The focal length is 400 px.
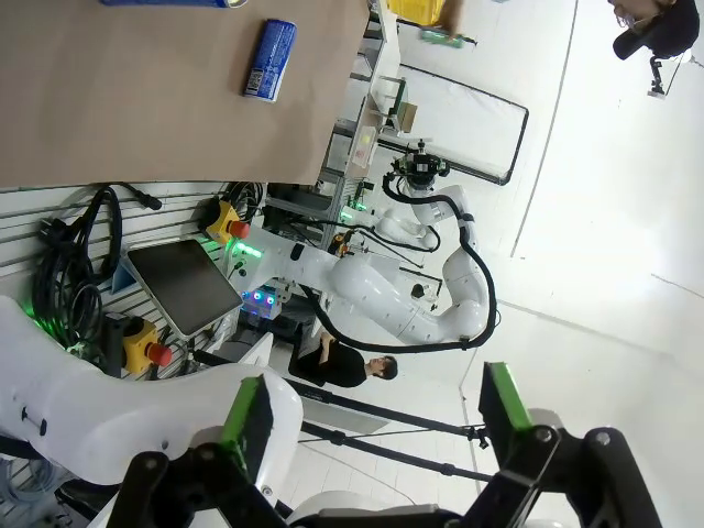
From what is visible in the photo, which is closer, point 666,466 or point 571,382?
point 666,466

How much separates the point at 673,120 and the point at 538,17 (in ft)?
7.495

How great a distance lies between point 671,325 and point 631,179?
2.131 meters

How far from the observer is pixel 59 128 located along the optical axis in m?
0.253

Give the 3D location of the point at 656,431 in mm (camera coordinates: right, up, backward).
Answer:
(3897, -2076, -3770)

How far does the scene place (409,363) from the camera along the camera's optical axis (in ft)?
16.937

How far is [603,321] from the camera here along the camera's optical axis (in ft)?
14.780

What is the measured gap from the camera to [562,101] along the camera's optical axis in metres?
4.136

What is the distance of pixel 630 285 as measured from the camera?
434.8cm

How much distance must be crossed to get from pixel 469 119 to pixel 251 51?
14.508 ft

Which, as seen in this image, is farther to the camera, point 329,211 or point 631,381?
point 631,381

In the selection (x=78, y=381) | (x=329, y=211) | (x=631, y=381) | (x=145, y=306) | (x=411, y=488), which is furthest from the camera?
(x=631, y=381)

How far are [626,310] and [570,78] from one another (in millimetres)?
3092

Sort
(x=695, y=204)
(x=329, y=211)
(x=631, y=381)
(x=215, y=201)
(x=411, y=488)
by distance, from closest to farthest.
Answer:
(x=215, y=201)
(x=329, y=211)
(x=411, y=488)
(x=695, y=204)
(x=631, y=381)

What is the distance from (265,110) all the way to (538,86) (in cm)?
468.6

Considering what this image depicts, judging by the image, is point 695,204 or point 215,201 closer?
point 215,201

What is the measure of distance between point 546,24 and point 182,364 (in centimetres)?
536.9

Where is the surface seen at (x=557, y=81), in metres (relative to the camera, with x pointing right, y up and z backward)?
(2.511, 2.344, -4.099)

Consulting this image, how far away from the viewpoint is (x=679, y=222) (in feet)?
13.234

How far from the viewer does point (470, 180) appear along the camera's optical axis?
179.19 inches

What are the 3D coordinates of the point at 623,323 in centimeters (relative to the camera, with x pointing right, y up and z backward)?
(359.5, -70.7, -445.1)

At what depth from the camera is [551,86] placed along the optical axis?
13.539ft

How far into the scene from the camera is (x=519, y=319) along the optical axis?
473.9 centimetres
